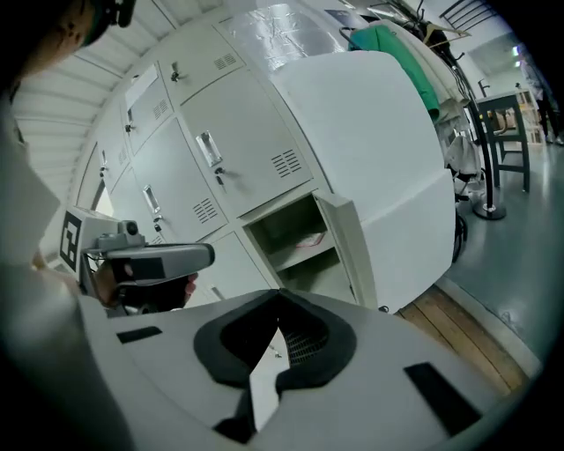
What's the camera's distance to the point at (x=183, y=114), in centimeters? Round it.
Roughly 31 centimeters from the viewpoint.
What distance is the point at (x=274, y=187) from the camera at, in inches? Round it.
About 14 inches.
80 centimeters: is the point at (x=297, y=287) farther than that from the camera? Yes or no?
no
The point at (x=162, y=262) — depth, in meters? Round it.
Looks like 0.09 meters.
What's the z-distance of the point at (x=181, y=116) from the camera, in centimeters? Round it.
It's roughly 32 centimeters from the lens.
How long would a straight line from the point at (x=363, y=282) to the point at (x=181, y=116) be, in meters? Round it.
The distance is about 0.65 meters.
